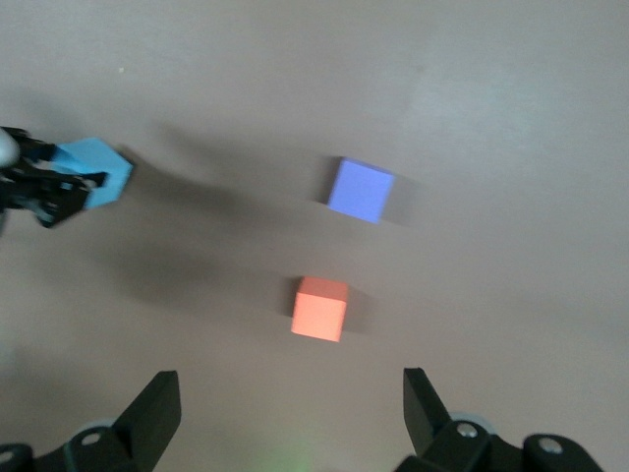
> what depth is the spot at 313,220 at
52 cm
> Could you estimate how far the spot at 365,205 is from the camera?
44 cm
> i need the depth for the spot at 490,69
44 cm
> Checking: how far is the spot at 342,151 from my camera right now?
49 cm
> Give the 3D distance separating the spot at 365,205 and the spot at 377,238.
9 cm
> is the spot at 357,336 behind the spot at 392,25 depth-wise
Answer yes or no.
yes
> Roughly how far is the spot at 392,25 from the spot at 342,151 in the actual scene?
16 cm
